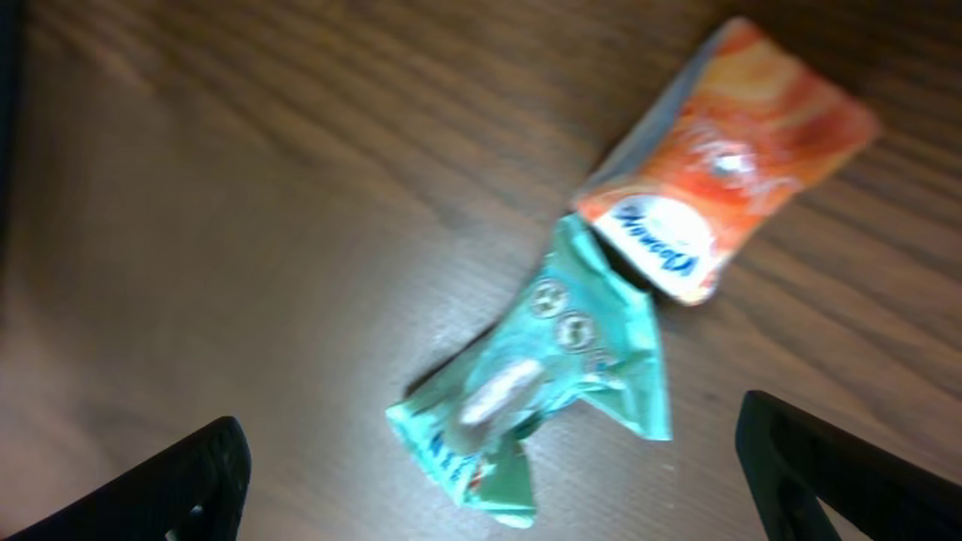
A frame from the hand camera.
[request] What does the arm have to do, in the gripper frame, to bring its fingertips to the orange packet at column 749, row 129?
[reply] 7.5 cm right, 5.0 cm up and 6.7 cm forward.
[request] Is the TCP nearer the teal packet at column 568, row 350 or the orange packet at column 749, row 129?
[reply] The teal packet.
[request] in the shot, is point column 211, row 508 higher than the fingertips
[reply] No.
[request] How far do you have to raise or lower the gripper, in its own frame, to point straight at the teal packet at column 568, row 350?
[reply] 2.0 cm down.
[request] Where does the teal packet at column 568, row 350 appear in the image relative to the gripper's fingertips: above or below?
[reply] Above.
